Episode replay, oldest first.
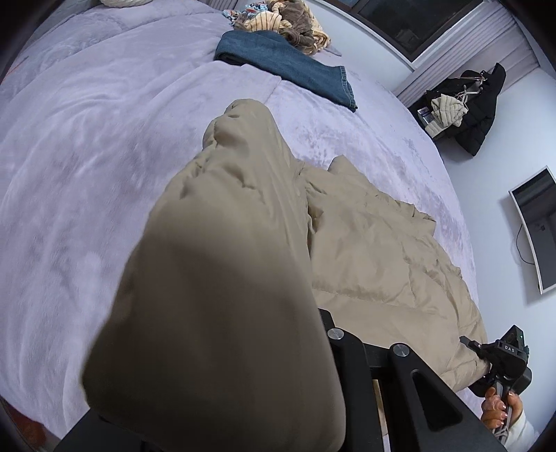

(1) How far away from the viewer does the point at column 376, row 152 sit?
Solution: 47.1 cm
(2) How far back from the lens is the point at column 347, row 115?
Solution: 50.7 cm
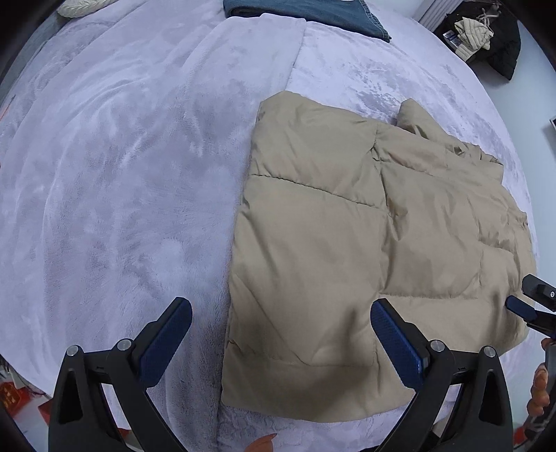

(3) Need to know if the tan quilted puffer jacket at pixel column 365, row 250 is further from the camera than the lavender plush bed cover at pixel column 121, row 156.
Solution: No
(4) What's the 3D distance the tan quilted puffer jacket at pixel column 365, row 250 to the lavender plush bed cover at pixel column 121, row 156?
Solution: 25.5 cm
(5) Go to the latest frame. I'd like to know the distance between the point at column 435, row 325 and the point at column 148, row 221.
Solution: 26.0 cm
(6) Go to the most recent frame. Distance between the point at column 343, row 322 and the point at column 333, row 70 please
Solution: 37.4 cm
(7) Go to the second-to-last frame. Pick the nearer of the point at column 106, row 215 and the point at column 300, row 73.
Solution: The point at column 106, row 215
